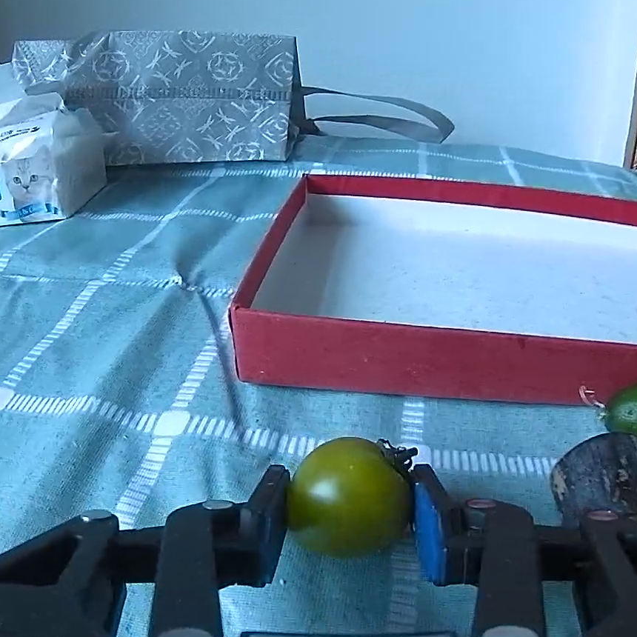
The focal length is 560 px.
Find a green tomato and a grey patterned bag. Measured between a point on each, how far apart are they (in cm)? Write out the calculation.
Green tomato: at (348, 502), depth ≈ 12.7 cm
Grey patterned bag: at (167, 95), depth ≈ 45.3 cm
Gap in the image plane ≈ 31.5 cm
Depth gap = 45.3 - 12.7 = 32.6 cm
Distance = sqrt(gap in the image plane^2 + depth gap^2) = sqrt(31.5^2 + 32.6^2) = 45.3 cm
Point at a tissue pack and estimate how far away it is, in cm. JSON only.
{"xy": [31, 172], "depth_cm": 35.1}
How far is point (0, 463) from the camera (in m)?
0.178
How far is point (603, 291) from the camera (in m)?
0.301
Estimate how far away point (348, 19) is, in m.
0.656
